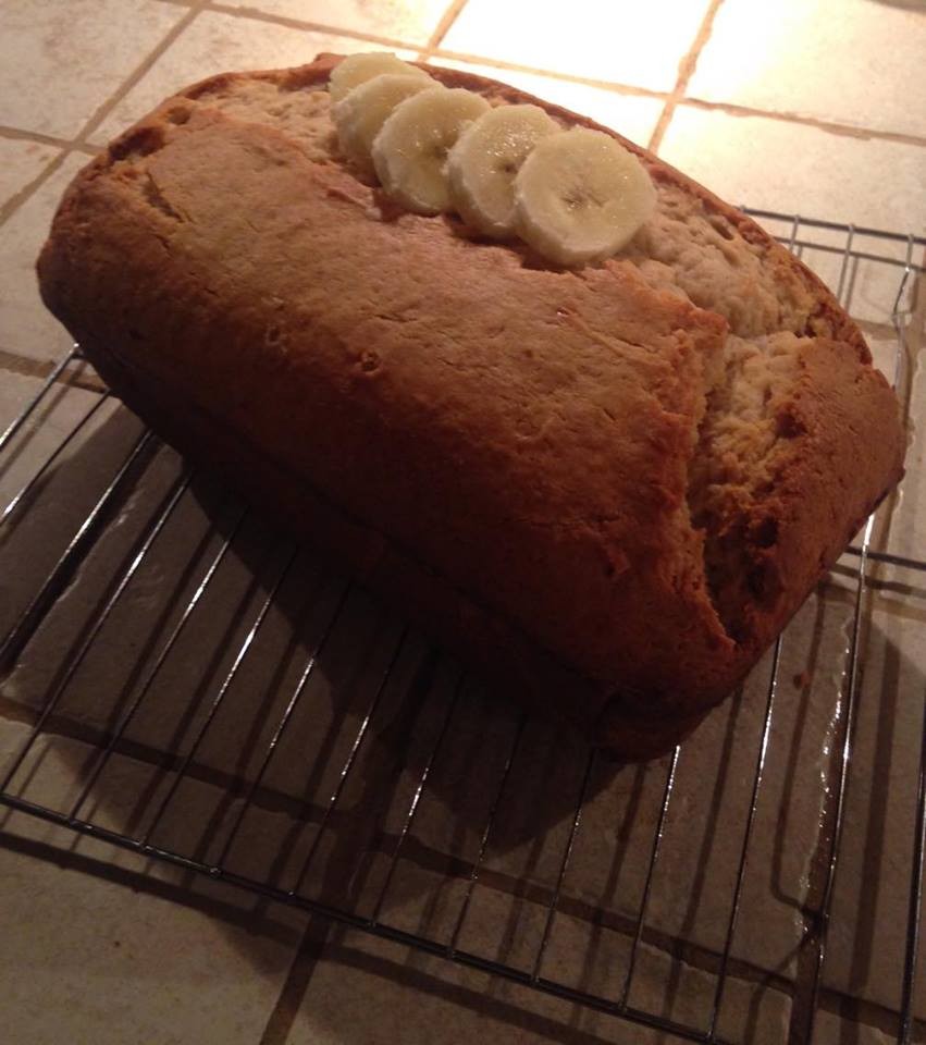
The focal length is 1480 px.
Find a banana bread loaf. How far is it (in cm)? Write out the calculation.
Position in the image: (483, 395)
Opposite edges: (65, 199), (829, 565)
Apparent size = sqrt((829 - 65)^2 + (565 - 199)^2) = 847 px
True size ≈ 19.4 cm
Distance = focal length * true size / apparent size = 1480 * 19.4 / 847 = 33.9 cm
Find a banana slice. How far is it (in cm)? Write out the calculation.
Position in the image: (581, 197)
Opposite edges: (517, 225), (643, 169)
Apparent size = sqrt((643 - 517)^2 + (225 - 169)^2) = 138 px
True size ≈ 3.3 cm
Distance = focal length * true size / apparent size = 1480 * 3.3 / 138 = 35.4 cm
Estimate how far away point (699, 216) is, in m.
0.371
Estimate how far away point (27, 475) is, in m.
0.424
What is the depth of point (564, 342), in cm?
33.1
